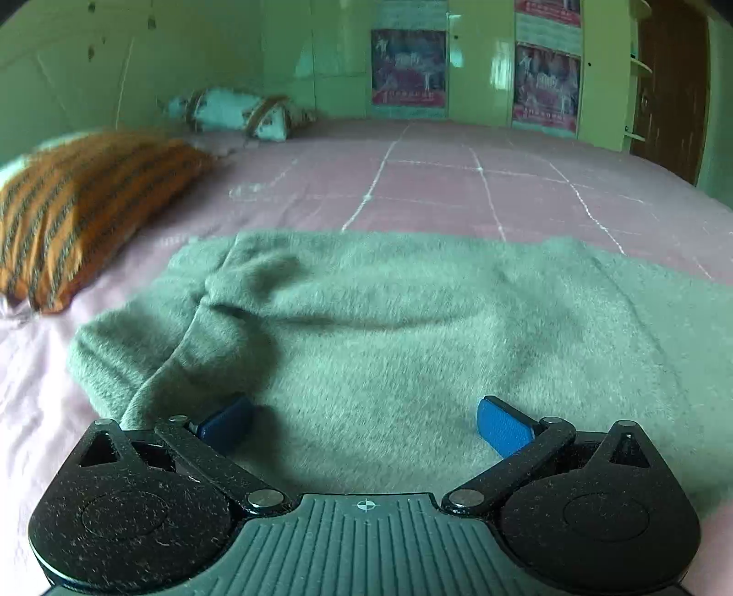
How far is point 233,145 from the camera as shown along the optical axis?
0.658 meters

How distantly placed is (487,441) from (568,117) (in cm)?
204.1

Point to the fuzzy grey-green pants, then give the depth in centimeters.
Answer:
[389, 321], 18.5 centimeters

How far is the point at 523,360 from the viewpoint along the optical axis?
16.4 centimetres

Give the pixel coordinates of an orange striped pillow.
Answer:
(78, 206)

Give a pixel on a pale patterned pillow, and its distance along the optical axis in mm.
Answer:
[233, 113], 697 mm

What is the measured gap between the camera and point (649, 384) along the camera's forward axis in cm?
14.2

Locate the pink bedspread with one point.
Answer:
[435,192]

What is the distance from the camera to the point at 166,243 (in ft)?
1.035

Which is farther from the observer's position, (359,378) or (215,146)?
(215,146)

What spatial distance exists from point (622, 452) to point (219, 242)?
0.800ft

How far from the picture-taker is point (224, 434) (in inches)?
4.24

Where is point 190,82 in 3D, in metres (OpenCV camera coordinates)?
(-0.647, -0.862, 0.915)

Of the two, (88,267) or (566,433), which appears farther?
(88,267)

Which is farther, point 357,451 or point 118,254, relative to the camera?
point 118,254

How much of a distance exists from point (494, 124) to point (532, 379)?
185.7 centimetres

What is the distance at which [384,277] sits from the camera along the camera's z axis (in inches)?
8.48

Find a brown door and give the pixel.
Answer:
[669,87]

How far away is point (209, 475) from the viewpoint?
0.067 metres

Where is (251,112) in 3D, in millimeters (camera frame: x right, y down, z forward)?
(-285, -508, 704)

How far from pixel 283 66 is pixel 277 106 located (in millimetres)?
1134

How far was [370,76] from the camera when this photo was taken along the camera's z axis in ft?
4.870
